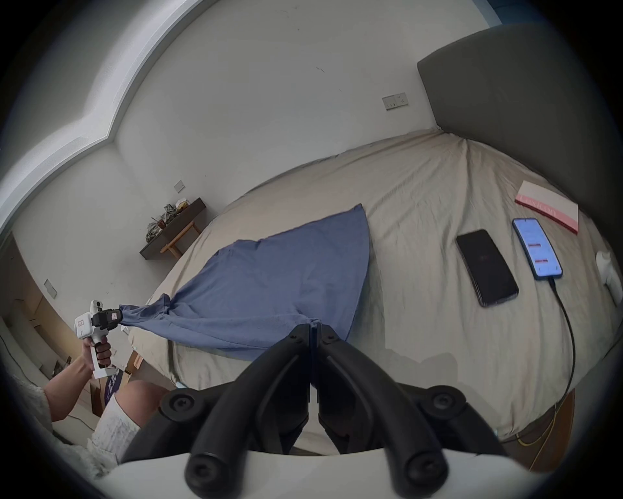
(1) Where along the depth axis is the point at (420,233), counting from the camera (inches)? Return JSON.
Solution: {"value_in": 13.8}
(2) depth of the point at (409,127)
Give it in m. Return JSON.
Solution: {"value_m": 1.004}
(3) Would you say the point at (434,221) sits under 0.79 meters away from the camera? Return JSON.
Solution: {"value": true}
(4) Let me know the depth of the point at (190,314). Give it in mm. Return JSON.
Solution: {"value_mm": 462}
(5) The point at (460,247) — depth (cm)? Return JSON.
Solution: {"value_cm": 27.1}
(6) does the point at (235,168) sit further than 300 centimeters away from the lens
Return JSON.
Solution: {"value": false}
